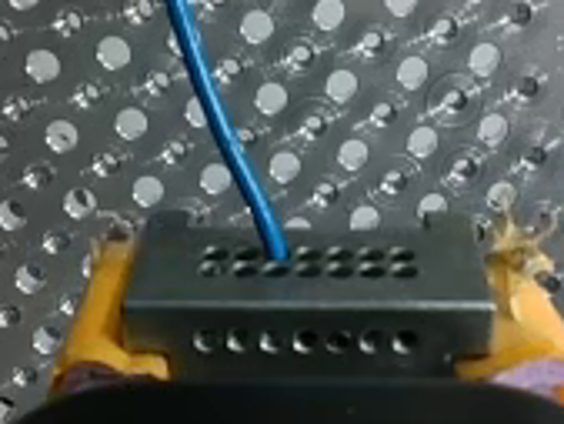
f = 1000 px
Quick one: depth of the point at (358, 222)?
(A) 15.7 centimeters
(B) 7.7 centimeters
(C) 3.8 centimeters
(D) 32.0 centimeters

D

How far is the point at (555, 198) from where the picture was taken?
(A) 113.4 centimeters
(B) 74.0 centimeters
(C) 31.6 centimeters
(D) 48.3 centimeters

C

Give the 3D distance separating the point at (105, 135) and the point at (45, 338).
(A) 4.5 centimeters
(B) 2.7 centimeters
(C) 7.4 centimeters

C

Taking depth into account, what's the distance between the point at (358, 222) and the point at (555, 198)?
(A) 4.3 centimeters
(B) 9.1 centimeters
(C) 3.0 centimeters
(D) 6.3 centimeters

D

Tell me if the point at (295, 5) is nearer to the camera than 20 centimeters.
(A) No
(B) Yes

A

